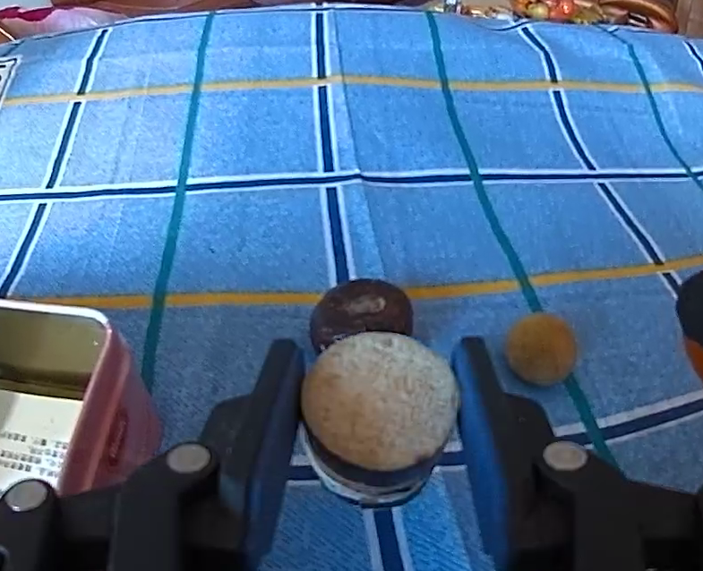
### Could you estimate how far the spot at pixel (663, 373) is from the camera?
19.2cm

### At which pixel can you see the blue checked cloth, and how far away, in centimetres?
(304, 158), 28.5cm

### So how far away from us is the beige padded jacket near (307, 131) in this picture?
Not visible

### Point to a rough tan round fruit, then give the depth in centimetres.
(380, 411), 11.1cm

### Is a dark purple fruit in the frame?
Yes

### Give a pixel on a small tan fruit, and its distance along the optical axis in centimetres.
(541, 348), 18.5cm

### Is distance camera to the spot at pixel (547, 27) smaller than 17cm?
No

